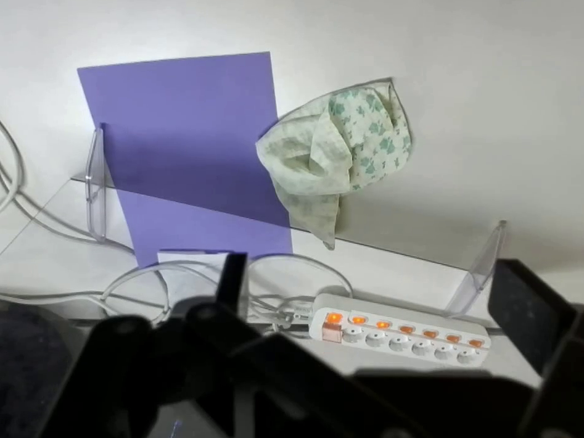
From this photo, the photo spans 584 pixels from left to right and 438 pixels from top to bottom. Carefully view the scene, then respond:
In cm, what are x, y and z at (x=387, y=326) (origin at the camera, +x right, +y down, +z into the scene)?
(16.1, 18.1, 76.2)

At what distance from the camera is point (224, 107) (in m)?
0.620

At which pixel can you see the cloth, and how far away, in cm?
[337, 152], 59.5 cm

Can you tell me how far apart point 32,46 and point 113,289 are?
40.7 cm

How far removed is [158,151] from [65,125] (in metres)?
0.132

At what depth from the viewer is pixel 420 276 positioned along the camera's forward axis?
2.489 ft

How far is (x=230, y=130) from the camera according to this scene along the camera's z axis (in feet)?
2.087

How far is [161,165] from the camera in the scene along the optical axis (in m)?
0.668

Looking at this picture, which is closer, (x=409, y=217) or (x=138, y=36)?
(x=138, y=36)

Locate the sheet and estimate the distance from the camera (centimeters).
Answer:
(186, 114), 62.7 centimeters

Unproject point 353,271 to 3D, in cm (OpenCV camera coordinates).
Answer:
(10.3, 8.7, 75.8)

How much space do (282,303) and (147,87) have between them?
0.417 m

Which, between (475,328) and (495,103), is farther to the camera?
(475,328)

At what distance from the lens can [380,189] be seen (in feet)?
2.222

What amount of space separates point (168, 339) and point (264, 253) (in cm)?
63.3

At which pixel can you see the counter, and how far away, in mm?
(519, 108), 609 mm

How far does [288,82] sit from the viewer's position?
0.599 metres

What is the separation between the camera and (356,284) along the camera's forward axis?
30.38 inches

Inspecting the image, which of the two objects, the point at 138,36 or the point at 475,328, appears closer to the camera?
the point at 138,36

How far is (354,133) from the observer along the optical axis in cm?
60.1
